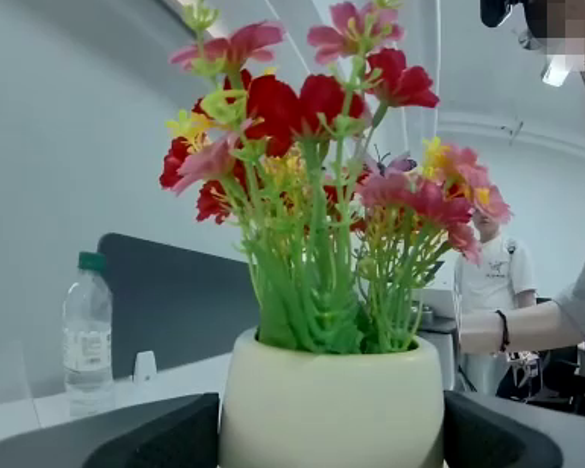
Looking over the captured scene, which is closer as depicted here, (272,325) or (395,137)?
(272,325)

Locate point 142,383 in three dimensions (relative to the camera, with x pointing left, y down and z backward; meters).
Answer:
(0.287, 0.249, -0.334)

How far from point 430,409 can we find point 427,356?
0.018 meters

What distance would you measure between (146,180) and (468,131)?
258.9 cm

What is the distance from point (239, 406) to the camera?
0.197 ft

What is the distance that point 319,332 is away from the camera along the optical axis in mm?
64

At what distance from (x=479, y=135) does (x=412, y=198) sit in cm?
282.8

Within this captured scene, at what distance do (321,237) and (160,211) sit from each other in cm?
73.6

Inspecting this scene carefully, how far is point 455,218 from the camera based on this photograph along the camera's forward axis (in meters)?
0.065

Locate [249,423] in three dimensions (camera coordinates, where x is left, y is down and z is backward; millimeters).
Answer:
(16, 56, -55)

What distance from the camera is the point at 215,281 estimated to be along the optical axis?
0.526 m

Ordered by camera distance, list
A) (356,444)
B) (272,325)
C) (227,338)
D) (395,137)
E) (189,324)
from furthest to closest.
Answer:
(395,137) > (227,338) > (189,324) > (272,325) > (356,444)

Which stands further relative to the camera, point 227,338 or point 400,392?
point 227,338

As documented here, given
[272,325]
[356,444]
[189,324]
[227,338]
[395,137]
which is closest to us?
[356,444]

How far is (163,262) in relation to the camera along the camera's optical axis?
1.354 ft

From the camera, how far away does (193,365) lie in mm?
446

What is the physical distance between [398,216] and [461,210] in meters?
0.022

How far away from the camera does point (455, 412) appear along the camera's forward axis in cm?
5.0

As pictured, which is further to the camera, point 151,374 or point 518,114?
point 518,114

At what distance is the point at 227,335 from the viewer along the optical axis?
1.815 feet

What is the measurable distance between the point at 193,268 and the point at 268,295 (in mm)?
451

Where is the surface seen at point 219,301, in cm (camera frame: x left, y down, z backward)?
(18.0, 15.7, -53.7)

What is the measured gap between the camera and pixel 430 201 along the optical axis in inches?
2.60
